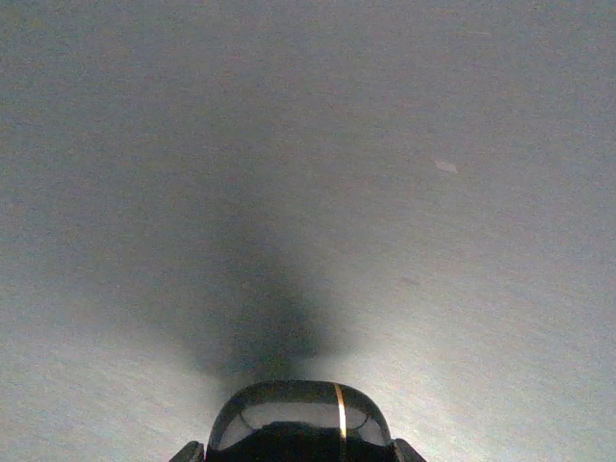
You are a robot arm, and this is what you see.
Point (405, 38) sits 12.9 centimetres from the camera.
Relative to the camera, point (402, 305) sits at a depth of 13.7 centimetres.
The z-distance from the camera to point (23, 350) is 12.4 centimetres.
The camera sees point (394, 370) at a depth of 13.8 centimetres.
